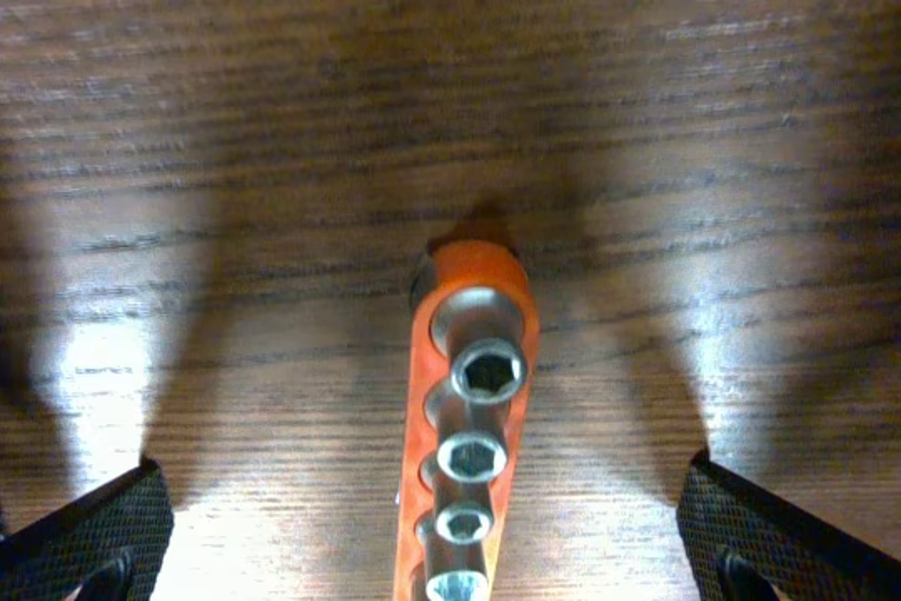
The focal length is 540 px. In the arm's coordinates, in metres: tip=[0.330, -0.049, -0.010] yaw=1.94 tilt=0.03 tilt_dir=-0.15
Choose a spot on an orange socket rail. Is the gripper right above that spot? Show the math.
Orange socket rail: at (469, 419)
Spot straight below the gripper: (422, 493)
Error right in the image ≈ 0.006 m
Error up in the image ≈ 0.031 m
Image right, in the arm's axes = (cos(yaw), sin(yaw)) = (cos(1.94), sin(1.94)) = (-0.361, 0.933)
Image up, in the arm's axes = (-sin(yaw), cos(yaw)) = (-0.933, -0.361)
Move = error right × image right + error up × image up = 0.006 × (-0.361, 0.933) + 0.031 × (-0.933, -0.361) = (-0.031, -0.006) m
Target = tip + move = (0.330, -0.049) + (-0.031, -0.006) = (0.299, -0.055) m
Distance to move = √((-0.031)² + (-0.006)²) = 0.032 m
Lined up (within 0.02 m)? 0.032 ≥ 0.02, so no
